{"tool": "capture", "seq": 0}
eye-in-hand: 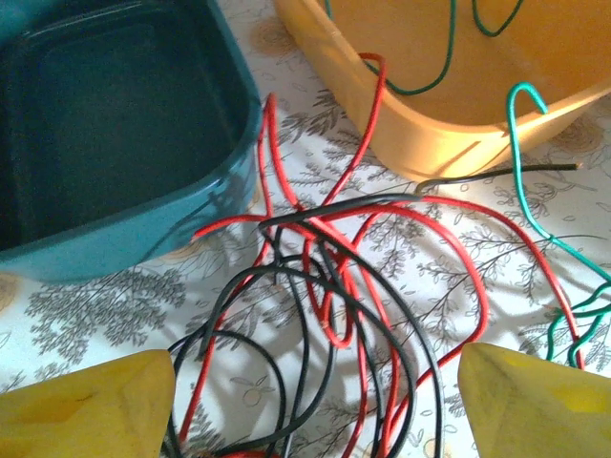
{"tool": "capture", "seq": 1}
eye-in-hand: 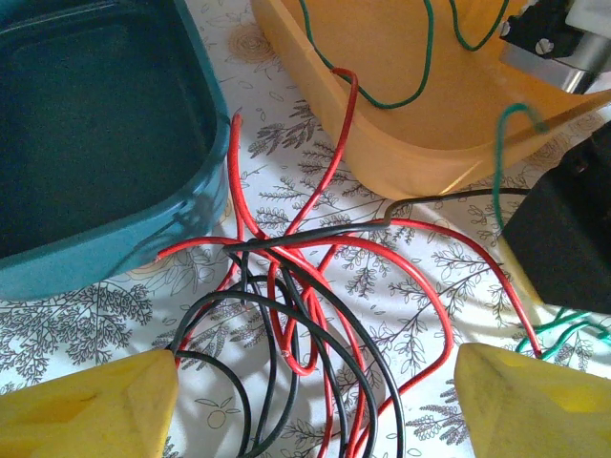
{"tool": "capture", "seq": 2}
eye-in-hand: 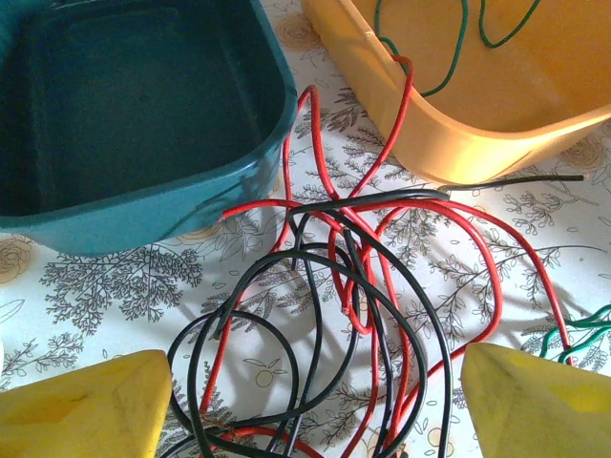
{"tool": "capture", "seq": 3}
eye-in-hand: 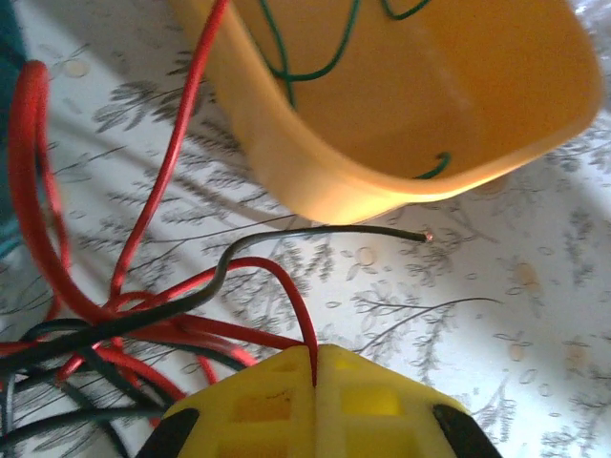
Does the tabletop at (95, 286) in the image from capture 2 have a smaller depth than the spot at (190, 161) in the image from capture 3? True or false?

false

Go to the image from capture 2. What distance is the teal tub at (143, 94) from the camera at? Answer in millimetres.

254 mm

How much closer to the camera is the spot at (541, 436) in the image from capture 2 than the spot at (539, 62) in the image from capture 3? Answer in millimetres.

118 mm

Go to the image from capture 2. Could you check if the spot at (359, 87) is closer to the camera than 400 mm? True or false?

true

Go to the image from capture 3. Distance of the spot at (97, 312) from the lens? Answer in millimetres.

78 mm

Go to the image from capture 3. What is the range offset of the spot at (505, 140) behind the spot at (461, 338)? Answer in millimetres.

27 mm

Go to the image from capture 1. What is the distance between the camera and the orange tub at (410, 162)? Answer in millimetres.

166 mm

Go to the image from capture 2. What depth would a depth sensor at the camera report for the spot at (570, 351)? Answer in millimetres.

193 mm

